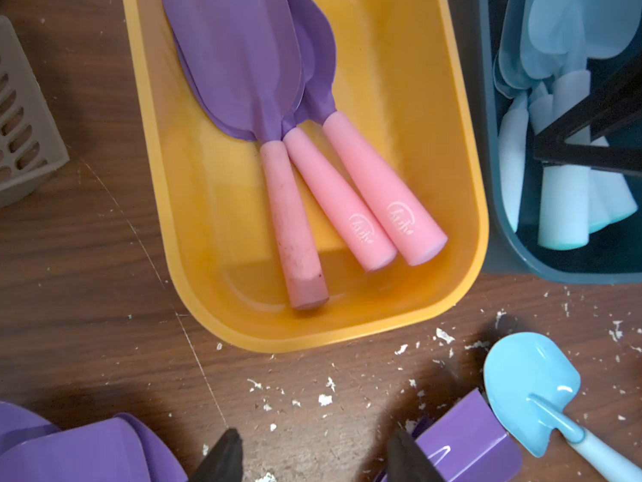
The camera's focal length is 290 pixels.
Q1. How far are the pincers' tips from the yellow box seen at (399, 80)?
A1. 0.214 m

Q2. How far are the pincers' tips from the purple shovel seen at (233, 30)?
A2. 0.217 m

